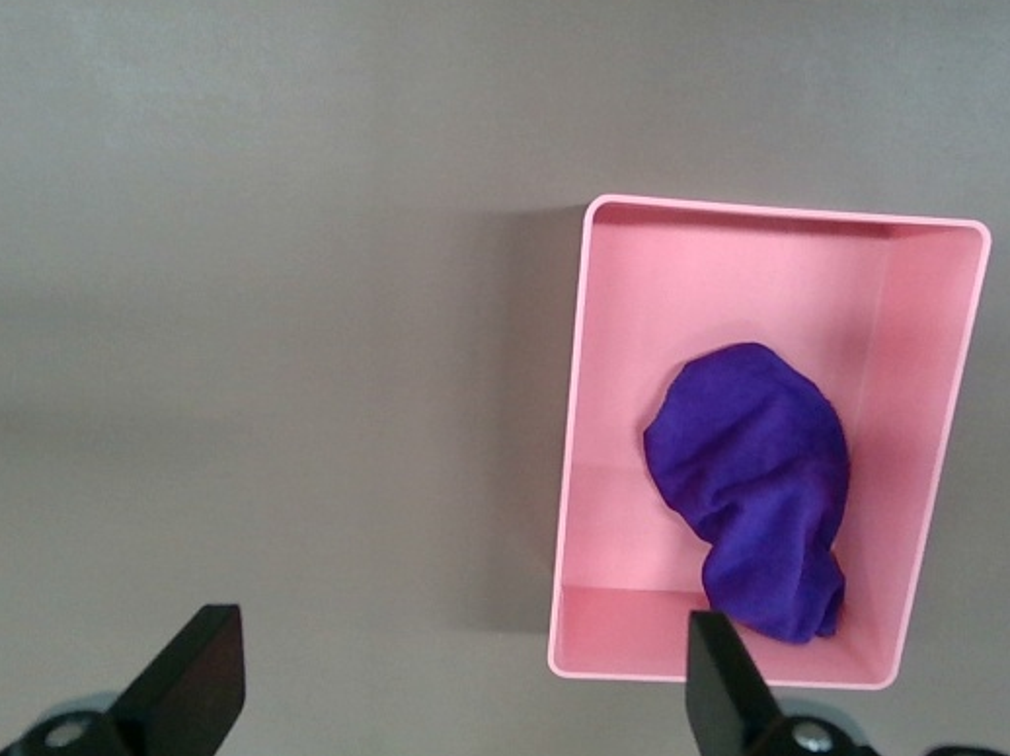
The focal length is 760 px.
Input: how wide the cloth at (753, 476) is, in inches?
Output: 5 in.
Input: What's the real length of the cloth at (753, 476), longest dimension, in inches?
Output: 9 in.
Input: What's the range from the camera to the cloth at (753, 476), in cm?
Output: 55 cm.
